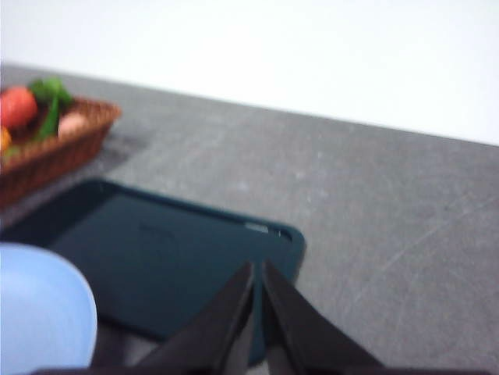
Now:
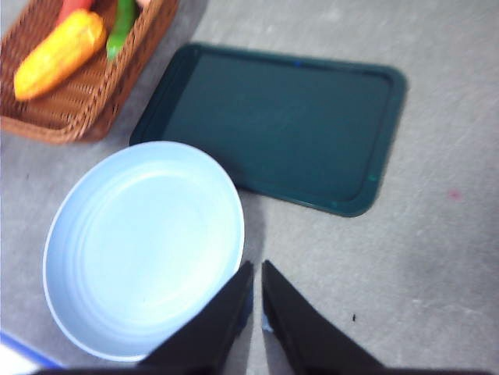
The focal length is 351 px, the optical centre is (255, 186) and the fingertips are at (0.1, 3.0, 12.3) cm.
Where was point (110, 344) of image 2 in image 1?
out of view
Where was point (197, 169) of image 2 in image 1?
[60, 284]
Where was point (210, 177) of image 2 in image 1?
[69, 294]
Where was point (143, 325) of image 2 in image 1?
out of view
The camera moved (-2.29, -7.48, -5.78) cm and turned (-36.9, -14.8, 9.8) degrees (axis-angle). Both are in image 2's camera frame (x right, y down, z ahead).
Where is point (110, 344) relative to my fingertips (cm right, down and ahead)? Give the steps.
Same point in image 1: out of view, so can't triangulate
Estimated depth ≈ 28.5 cm
Right of the camera = (x - centre x) × depth / focal length = (110 - 255) × 28.5 / 351 = -11.8 cm
Down from the camera = (y - centre y) × depth / focal length = (344 - 186) × 28.5 / 351 = 12.8 cm
From the fingertips = (right, down, depth) - fingertips = (-11.8, 12.8, 28.5) - (0.1, 3.0, 12.3) = (-11.9, 9.8, 16.2) cm
Would the fingertips close on that exact spot? no
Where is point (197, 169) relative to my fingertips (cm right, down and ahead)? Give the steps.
Same point in image 1: (60, 284)
Lens distortion: small
With the camera's turn undone = (60, 284) rotated by (36.9, 14.8, -9.8) degrees = (165, 74)
Disparity in y = 74 - 169 = -95 px
Pixels from centre = 74 - 186 = -112 px
Depth = (focal length × move down - pixels from centre × move ahead) / disparity = (351 × (-7.48) - (-112) × (-5.78)) / (-95) = (-2625.48 - 647.36) / (-95) = -3272.84 / (-95) = 34.5 cm
Right of the camera = (x - centre x) × depth / focal length = (197 - 255) × 34.5 / 351 = -5.7 cm
Down from the camera = (y - centre y) × depth / focal length = (169 - 186) × 34.5 / 351 = -1.7 cm
From the fingertips = (right, down, depth) - fingertips = (-5.7, -1.7, 34.5) - (0.1, 3.0, 12.3) = (-5.8, -4.7, 22.2) cm
Would the fingertips close on that exact spot? no
